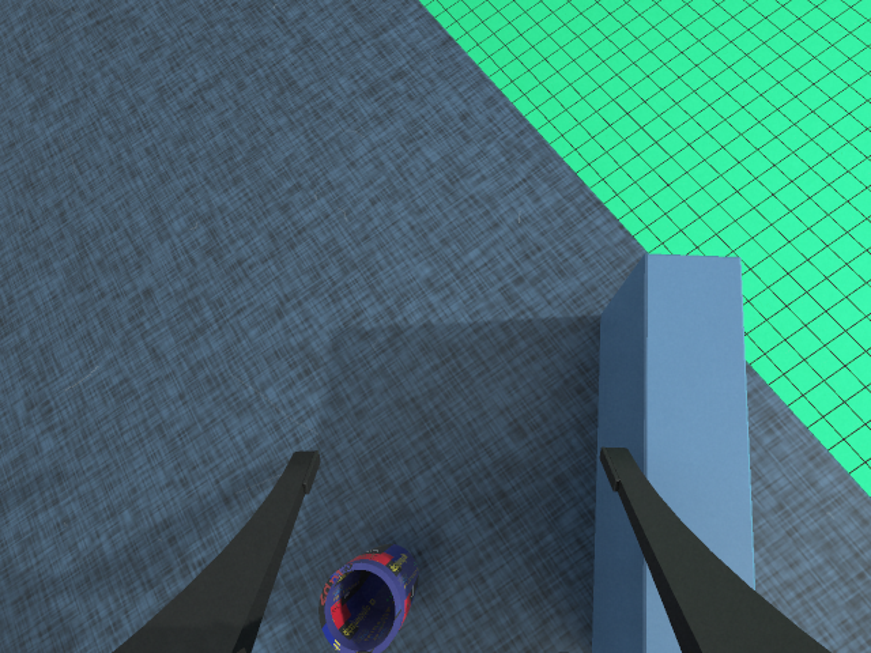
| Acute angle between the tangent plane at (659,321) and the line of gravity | 90° |
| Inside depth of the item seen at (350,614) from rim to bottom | 42 mm |
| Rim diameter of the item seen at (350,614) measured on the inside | 31 mm |
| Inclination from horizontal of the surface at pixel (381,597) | 0° |
